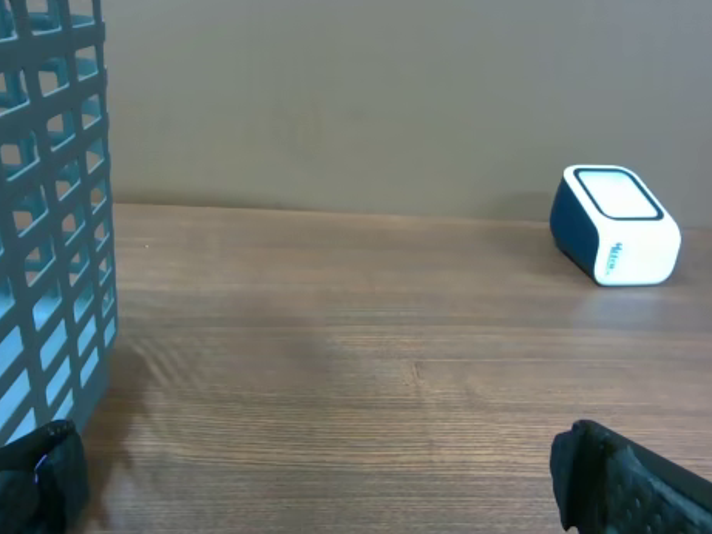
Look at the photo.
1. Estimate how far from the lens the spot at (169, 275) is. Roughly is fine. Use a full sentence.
The depth of the spot at (169, 275) is 47 cm.
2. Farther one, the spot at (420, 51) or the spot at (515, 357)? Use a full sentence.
Out of the spot at (420, 51) and the spot at (515, 357), the one further from the camera is the spot at (420, 51).
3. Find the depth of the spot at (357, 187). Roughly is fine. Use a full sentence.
From where the picture was taken, the spot at (357, 187) is about 62 cm away.
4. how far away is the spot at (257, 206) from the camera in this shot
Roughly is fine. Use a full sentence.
The estimated depth of the spot at (257, 206) from the camera is 62 cm.
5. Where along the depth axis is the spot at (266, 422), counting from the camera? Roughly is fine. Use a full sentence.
The image puts the spot at (266, 422) at a depth of 32 cm.
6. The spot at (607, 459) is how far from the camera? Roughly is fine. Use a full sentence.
The distance between the camera and the spot at (607, 459) comes out to 9 cm.
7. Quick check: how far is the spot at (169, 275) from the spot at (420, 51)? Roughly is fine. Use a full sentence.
A straight line from the spot at (169, 275) to the spot at (420, 51) would be 35 cm long.
